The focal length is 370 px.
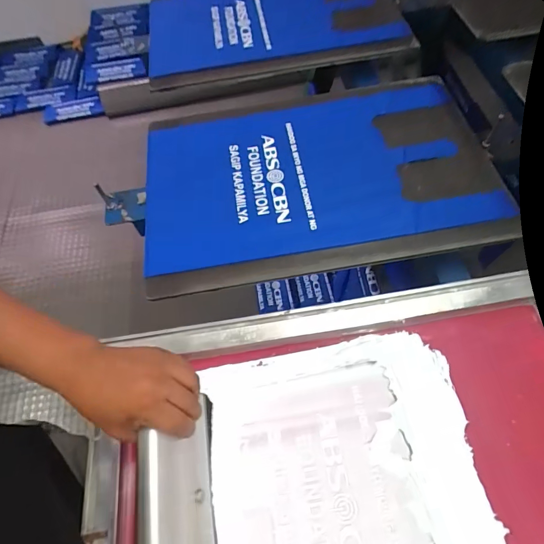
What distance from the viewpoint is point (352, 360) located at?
49.0cm

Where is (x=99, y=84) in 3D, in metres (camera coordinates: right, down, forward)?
(-0.975, -1.062, 2.106)

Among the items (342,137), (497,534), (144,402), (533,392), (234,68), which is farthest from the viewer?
(234,68)

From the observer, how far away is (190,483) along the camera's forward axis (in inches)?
15.09

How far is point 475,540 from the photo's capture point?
0.394 meters

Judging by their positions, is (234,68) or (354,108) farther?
(234,68)

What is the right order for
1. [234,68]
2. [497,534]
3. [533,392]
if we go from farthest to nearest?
1. [234,68]
2. [533,392]
3. [497,534]

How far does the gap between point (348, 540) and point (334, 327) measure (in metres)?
0.235

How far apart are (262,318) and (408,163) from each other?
15.17 inches

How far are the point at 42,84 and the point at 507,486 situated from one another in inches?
112.19

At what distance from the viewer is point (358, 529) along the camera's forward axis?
0.406 metres

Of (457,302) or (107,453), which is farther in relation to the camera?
(457,302)

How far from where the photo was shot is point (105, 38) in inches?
83.25

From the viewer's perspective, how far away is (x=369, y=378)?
479 millimetres

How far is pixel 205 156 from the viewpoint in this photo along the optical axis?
2.291 ft

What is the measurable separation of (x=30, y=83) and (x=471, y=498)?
280.8 cm

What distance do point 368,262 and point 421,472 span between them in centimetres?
28.5

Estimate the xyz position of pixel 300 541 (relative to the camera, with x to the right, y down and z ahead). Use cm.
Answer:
(3.1, 29.3, 40.6)

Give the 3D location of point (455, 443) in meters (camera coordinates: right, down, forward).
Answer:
(0.216, 0.202, 0.438)

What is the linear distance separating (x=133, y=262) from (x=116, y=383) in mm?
1324

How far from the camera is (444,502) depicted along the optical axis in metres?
0.411

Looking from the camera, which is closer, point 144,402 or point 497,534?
point 144,402

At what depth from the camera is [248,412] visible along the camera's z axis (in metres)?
0.473
